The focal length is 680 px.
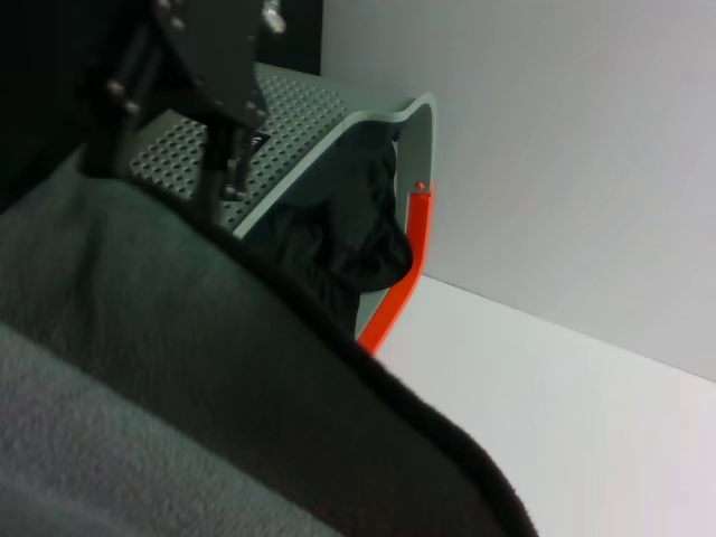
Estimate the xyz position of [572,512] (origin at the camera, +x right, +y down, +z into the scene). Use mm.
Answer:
(185, 216, 613)

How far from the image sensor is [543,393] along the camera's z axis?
0.725 m

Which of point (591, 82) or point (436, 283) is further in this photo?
point (436, 283)

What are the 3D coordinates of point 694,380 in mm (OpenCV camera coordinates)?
(363, 121, 757)

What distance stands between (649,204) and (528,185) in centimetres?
12.4

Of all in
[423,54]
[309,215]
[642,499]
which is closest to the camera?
[309,215]

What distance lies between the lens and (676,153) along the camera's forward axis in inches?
26.03

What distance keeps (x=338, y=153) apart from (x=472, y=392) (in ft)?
1.025

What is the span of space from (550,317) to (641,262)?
5.11 inches

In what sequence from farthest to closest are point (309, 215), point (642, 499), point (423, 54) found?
point (423, 54) → point (642, 499) → point (309, 215)

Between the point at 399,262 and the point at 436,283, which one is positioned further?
the point at 436,283

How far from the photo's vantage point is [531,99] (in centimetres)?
70.0

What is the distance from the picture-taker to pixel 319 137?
0.532m

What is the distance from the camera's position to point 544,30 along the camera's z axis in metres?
0.664

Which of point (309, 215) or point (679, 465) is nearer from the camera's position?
point (309, 215)

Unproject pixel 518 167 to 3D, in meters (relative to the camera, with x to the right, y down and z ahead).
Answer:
(0.167, -0.114, 0.743)

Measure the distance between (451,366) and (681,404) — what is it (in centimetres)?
24.6

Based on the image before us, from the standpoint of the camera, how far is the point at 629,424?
70.0 centimetres

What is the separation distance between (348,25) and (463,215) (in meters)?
0.252

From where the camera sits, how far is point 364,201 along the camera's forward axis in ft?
1.940

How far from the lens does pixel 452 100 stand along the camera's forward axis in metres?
0.741

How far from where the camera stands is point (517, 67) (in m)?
0.693

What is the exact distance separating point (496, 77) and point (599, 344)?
1.075ft
